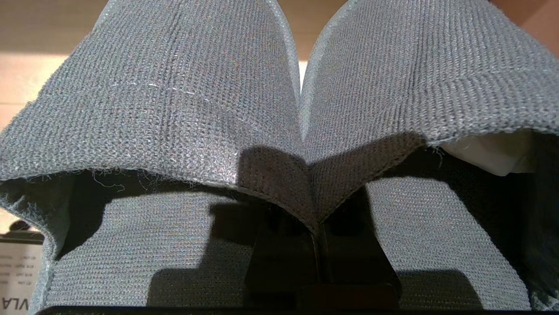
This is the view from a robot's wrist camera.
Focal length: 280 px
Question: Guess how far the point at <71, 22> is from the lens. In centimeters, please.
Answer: 64.9

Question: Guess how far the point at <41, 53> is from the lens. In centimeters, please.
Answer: 63.8

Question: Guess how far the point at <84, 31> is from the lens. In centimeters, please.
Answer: 64.6

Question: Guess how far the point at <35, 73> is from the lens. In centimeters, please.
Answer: 63.1

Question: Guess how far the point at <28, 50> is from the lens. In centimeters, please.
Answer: 63.8

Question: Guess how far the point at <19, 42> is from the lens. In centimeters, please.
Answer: 64.0

